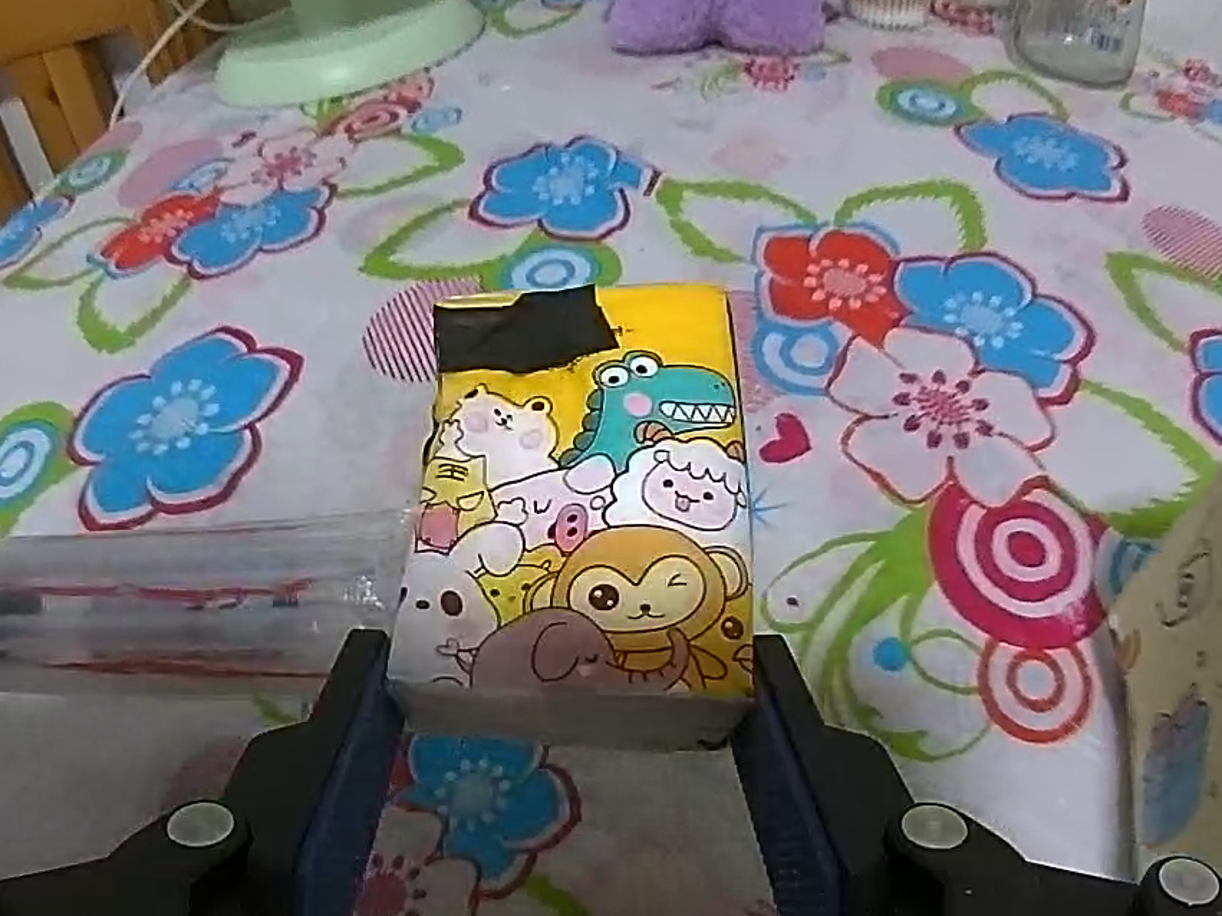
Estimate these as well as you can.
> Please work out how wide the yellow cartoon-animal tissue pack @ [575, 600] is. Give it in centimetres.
~4.7 centimetres
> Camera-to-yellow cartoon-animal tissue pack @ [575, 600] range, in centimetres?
~11.4 centimetres
